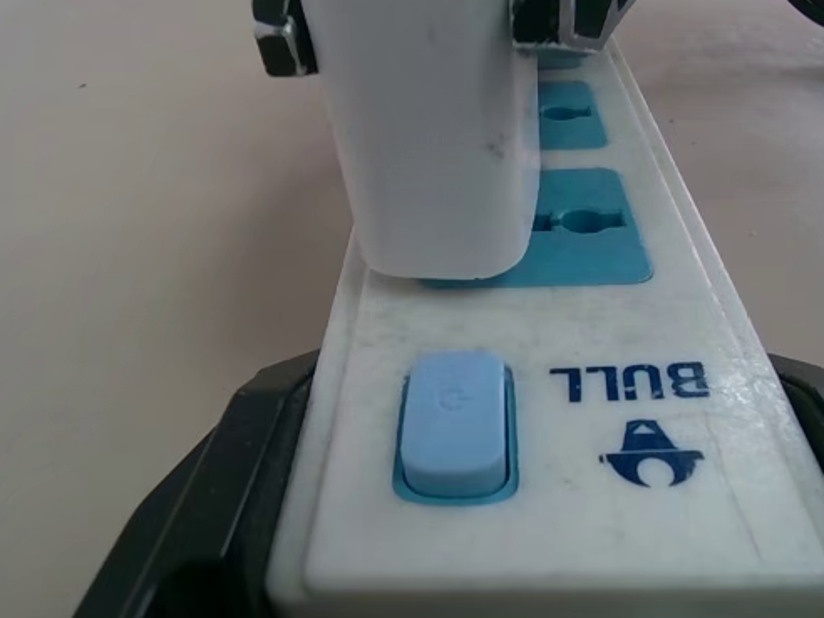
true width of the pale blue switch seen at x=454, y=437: 1.1 centimetres.
